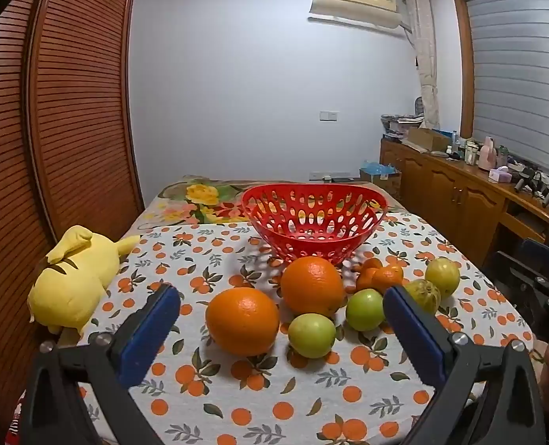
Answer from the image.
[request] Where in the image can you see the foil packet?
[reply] I don't see the foil packet anywhere in the frame.
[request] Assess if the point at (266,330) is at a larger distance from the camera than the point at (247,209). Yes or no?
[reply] No.
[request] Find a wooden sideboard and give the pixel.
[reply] (462,187)
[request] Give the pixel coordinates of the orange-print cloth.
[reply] (269,412)
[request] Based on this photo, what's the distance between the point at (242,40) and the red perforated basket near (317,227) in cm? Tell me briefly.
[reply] About 207.1 cm.
